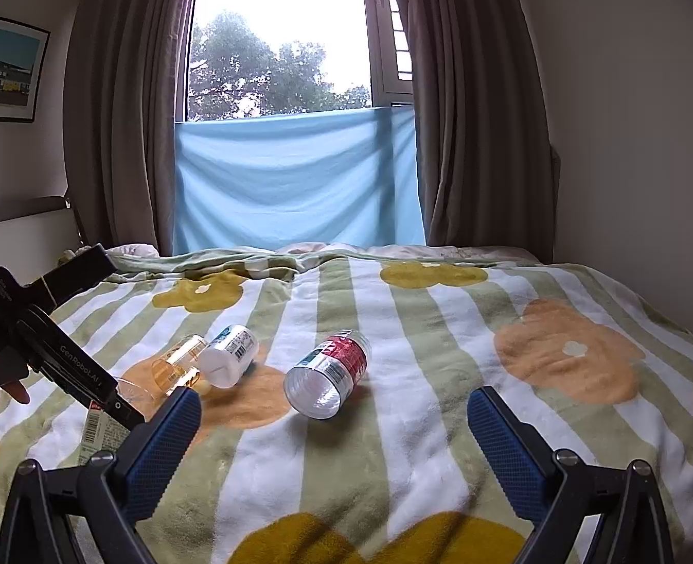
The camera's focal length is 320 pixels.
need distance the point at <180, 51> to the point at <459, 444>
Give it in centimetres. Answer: 164.9 cm
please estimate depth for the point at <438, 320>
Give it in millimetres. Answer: 518 mm
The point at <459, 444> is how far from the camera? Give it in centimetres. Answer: 26.6 cm
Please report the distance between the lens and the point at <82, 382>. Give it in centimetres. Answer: 14.4 cm
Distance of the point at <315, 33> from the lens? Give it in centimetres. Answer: 110.5 cm
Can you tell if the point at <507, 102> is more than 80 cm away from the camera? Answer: yes
